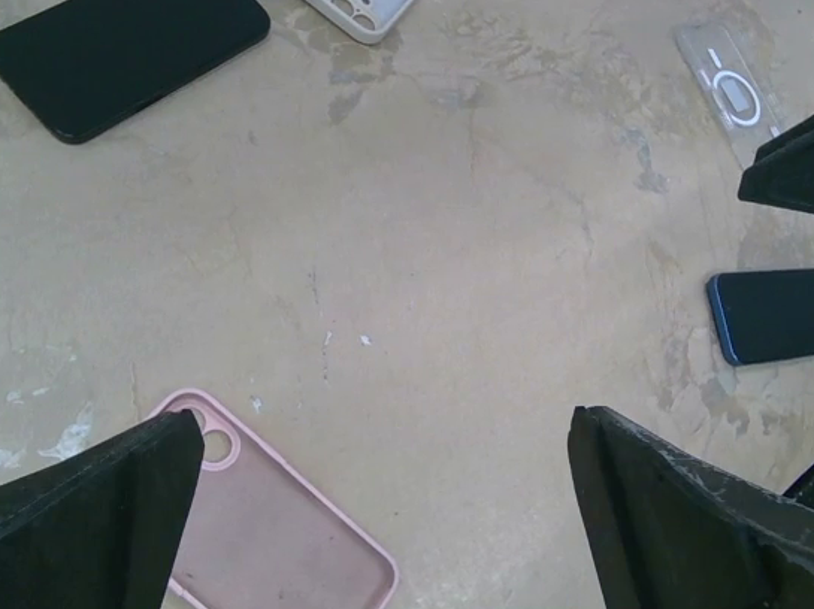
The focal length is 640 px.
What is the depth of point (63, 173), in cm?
33.0
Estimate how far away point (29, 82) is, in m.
0.33
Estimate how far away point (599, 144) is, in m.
0.48
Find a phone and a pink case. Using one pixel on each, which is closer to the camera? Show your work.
Phone: pixel (781, 321), depth ~ 49.6 cm
Pink case: pixel (286, 572), depth ~ 31.9 cm
Depths: 31.9 < 49.6
Closer: pink case
